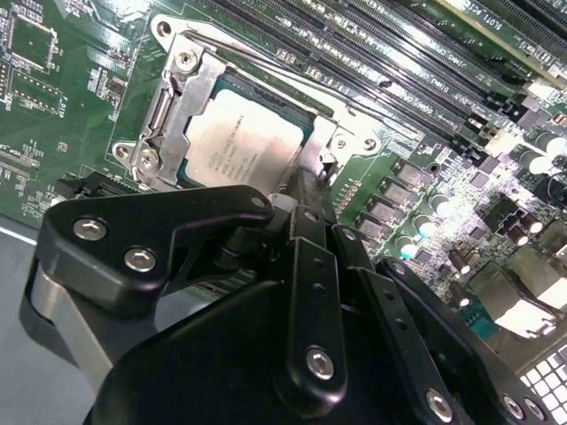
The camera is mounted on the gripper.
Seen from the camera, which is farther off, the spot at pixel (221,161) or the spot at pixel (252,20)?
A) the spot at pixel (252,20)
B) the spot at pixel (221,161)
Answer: B)
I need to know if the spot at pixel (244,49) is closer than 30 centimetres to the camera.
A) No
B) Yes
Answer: B)
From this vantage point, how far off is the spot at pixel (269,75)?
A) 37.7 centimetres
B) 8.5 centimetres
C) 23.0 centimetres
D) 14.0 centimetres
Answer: D)
